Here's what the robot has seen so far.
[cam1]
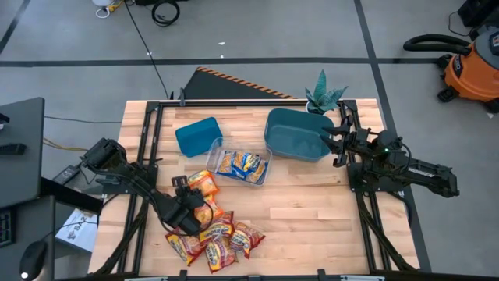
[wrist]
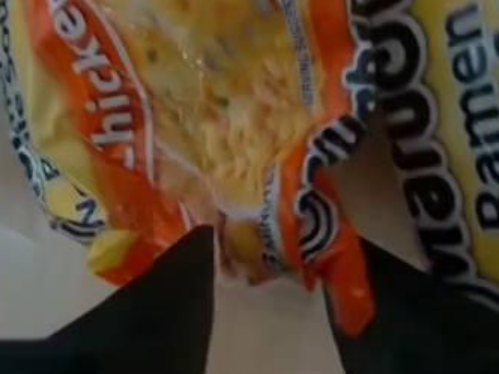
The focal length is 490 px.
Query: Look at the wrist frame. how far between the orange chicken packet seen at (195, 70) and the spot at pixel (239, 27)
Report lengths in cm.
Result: 1 centimeter.
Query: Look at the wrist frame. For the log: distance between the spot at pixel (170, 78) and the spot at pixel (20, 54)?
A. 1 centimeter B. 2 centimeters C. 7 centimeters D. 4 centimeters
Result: D. 4 centimeters
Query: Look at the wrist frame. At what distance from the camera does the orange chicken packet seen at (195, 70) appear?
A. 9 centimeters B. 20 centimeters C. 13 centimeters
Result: A. 9 centimeters
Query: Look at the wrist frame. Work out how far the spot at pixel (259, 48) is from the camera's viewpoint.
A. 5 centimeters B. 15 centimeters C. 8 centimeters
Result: C. 8 centimeters
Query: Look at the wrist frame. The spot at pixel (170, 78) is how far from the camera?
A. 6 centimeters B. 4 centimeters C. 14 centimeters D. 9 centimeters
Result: D. 9 centimeters
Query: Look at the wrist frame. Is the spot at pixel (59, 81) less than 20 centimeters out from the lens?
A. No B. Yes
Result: B. Yes
